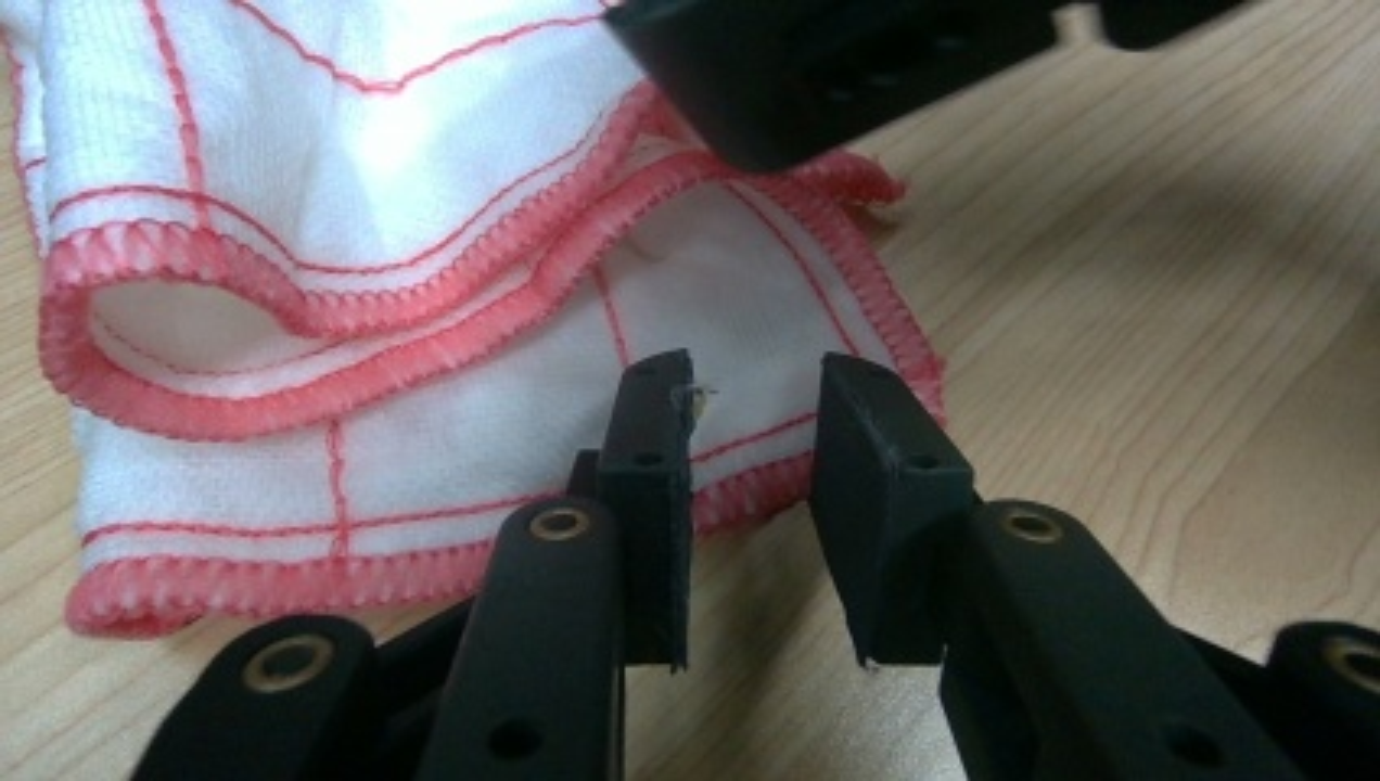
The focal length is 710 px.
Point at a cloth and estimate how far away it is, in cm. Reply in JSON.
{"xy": [388, 216], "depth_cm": 10.6}
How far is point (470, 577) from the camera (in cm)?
9.6
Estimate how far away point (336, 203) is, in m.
0.102
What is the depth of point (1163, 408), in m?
0.121
